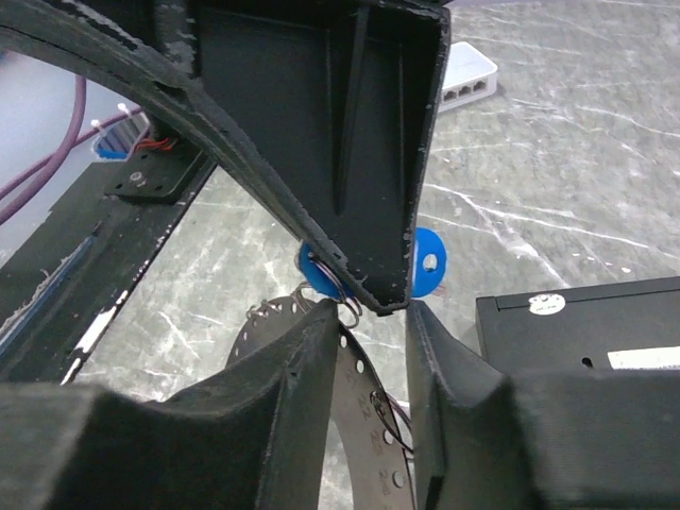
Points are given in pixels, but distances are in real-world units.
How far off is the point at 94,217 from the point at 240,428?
394 mm

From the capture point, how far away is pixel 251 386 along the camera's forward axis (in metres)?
0.081

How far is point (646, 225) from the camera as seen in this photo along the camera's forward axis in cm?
27.6

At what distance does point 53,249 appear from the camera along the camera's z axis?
1.251 ft

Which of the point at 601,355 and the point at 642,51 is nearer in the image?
the point at 601,355

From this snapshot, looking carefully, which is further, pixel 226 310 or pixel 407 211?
pixel 226 310

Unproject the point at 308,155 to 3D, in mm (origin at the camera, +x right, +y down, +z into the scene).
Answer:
(-7, -25, 115)

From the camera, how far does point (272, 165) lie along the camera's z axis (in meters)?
0.112

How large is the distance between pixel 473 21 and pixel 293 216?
0.501m

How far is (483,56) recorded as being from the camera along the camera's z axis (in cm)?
41.2

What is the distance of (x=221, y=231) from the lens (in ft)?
1.186

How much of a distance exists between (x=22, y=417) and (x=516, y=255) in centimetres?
28.4

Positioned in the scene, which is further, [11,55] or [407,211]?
[11,55]

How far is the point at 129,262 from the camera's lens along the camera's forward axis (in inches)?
14.07

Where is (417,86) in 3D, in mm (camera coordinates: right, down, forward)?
(20, -44, 117)

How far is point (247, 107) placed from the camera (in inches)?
4.23

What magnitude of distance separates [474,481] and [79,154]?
51.7cm

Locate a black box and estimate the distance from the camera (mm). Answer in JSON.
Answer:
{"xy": [655, 330], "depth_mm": 205}
